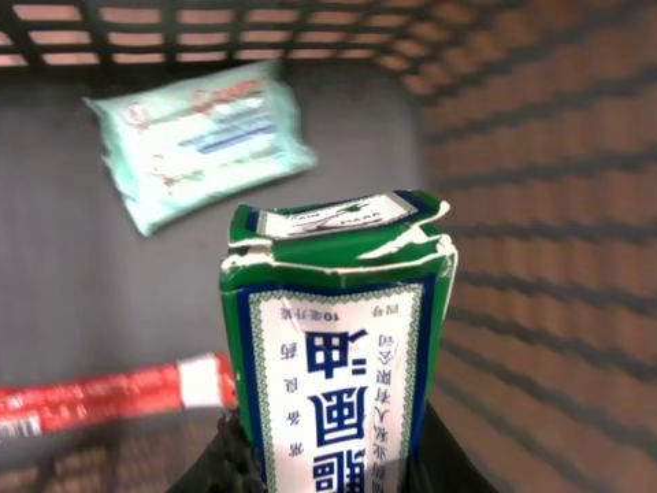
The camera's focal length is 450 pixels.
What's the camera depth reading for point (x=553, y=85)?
23.3 cm.
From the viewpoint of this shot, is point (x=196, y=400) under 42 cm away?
Yep.
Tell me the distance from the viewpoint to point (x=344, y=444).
6.6 cm.
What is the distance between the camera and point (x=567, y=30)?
21.7 cm.
